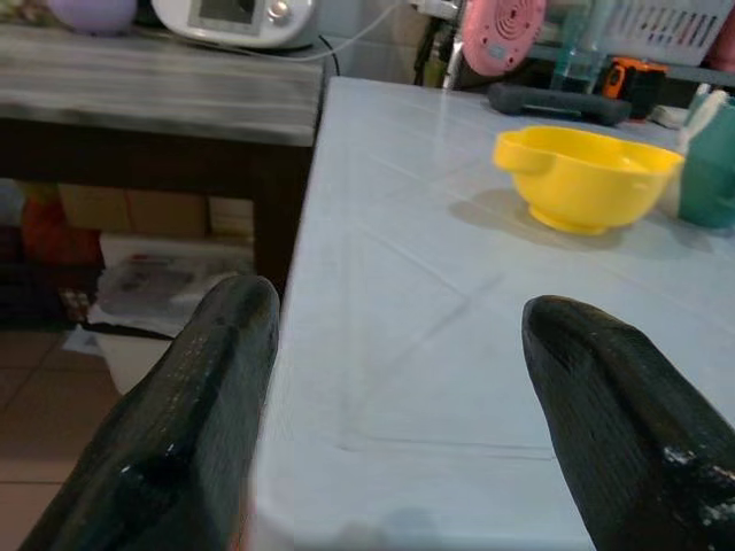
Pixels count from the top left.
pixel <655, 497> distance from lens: 2.4in.
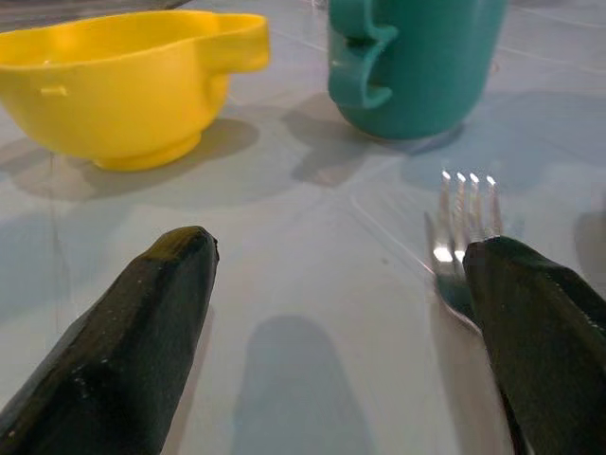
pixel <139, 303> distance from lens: 2.5in.
